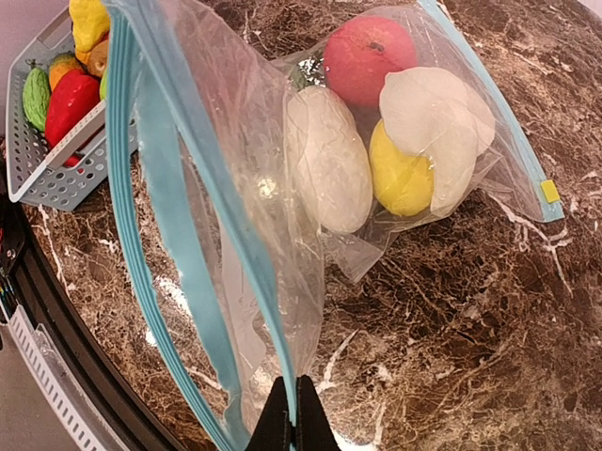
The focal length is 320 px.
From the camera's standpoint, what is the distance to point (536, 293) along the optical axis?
0.200m

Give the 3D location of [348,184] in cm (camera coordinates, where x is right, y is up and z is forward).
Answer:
(3.4, 2.5, 19.3)

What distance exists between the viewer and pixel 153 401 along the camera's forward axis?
0.242 metres

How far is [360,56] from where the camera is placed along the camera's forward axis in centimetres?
20.6

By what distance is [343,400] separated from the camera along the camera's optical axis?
215mm

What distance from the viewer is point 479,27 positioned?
0.261 meters

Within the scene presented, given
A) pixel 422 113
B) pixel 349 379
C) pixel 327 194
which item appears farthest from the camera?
pixel 349 379

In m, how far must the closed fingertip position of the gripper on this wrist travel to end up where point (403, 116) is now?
0.155

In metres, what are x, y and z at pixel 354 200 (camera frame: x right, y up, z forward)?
(0.038, 0.015, 0.194)

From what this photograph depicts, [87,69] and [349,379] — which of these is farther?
[87,69]

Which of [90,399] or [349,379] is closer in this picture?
[349,379]

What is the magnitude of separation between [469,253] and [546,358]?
0.372 ft

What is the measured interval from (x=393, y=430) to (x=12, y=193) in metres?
0.393

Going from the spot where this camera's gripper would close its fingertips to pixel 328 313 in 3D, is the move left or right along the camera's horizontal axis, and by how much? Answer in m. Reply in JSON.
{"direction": "right", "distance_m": 0.027}

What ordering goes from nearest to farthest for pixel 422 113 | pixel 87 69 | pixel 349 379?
pixel 422 113 → pixel 349 379 → pixel 87 69

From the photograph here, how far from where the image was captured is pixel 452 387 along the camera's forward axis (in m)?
0.200

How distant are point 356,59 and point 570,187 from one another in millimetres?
217

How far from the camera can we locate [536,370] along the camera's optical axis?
18.6 centimetres

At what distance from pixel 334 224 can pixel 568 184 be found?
22.1 centimetres

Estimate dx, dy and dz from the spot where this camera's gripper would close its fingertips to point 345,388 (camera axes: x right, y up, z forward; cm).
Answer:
(3.9, -6.9, 12.3)

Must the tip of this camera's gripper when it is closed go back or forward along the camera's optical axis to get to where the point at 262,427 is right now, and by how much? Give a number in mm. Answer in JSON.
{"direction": "back", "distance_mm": 28}

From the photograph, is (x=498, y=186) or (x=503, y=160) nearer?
(x=503, y=160)

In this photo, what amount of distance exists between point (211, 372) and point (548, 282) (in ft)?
0.935

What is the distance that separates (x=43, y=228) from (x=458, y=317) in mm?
449

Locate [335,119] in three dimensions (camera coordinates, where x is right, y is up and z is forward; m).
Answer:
(0.029, 0.070, 0.205)

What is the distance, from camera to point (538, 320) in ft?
0.639

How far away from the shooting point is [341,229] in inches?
7.87
